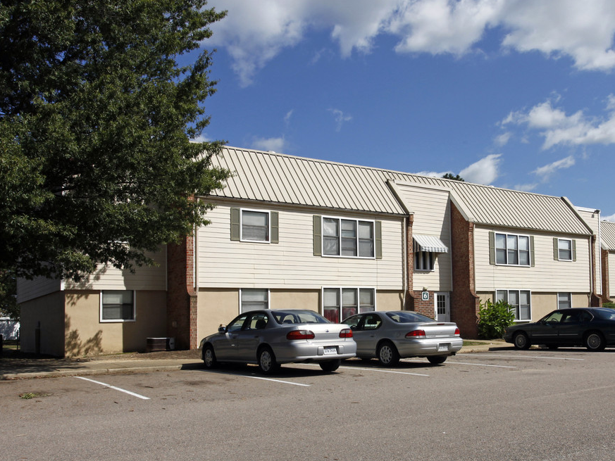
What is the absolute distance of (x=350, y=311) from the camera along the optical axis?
25.4m

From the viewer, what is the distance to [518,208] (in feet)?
106

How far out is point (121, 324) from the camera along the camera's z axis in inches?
866

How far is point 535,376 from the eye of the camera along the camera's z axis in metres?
13.4

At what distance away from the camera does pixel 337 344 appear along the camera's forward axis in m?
14.6

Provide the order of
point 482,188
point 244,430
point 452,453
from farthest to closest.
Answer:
1. point 482,188
2. point 244,430
3. point 452,453

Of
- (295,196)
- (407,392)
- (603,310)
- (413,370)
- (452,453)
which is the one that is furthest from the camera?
(295,196)

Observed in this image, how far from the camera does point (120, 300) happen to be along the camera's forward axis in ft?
72.5

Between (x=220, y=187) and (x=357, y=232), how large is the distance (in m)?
8.42

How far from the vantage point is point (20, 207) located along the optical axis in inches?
545

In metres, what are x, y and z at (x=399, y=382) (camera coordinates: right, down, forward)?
(1.80, 2.99, 13.00)

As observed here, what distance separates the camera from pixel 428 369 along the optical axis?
619 inches

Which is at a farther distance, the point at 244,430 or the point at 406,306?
the point at 406,306

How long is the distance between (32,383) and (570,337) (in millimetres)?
15612

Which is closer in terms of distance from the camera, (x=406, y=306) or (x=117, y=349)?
(x=117, y=349)

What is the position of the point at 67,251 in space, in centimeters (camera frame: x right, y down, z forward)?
(-517, 46, 1486)

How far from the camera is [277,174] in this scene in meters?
24.9

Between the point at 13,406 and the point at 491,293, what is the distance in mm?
22722

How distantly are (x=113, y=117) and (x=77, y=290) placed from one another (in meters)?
7.87

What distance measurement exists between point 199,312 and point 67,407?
11.4m

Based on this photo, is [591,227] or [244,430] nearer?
[244,430]

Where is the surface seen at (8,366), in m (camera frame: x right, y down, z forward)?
(-7.69, 3.51, 17.89)

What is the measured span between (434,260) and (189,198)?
11.5m
